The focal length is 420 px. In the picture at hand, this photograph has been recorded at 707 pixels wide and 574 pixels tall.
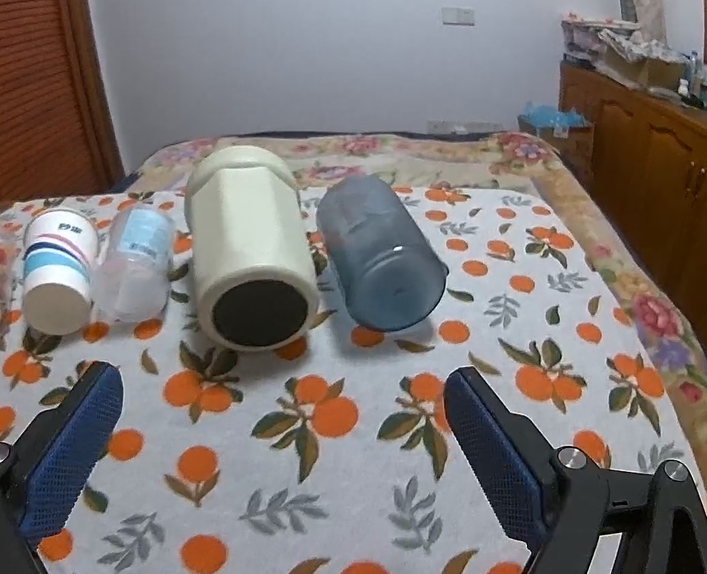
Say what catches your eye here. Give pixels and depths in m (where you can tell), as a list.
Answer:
- floral bedspread (431, 153): 1.263 m
- blue-grey cup (380, 252): 0.237 m
- wooden sideboard (704, 167)
- clear plastic cup (135, 262)
- big cream tumbler (251, 248): 0.216 m

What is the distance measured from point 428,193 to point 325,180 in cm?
72.2

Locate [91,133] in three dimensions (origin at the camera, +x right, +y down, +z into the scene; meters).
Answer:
(-0.859, -0.505, 1.128)

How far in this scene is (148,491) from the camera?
170 millimetres

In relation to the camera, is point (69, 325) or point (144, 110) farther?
point (144, 110)

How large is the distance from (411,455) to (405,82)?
210.1cm

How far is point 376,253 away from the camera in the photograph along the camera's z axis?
0.778 ft

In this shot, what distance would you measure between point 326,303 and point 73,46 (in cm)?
129.8

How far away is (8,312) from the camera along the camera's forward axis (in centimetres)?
25.1

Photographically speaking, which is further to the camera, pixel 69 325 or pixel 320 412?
pixel 69 325

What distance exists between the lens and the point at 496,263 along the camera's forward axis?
0.325m

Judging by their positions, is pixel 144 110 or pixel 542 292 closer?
pixel 542 292

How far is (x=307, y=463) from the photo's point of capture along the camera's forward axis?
192mm

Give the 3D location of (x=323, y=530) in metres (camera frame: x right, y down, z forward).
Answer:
(-0.009, 0.108, 0.163)

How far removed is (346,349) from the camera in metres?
0.254

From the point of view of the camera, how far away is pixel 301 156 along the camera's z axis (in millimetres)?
1262

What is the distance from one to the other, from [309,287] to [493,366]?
120mm

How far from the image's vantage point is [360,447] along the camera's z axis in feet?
0.656
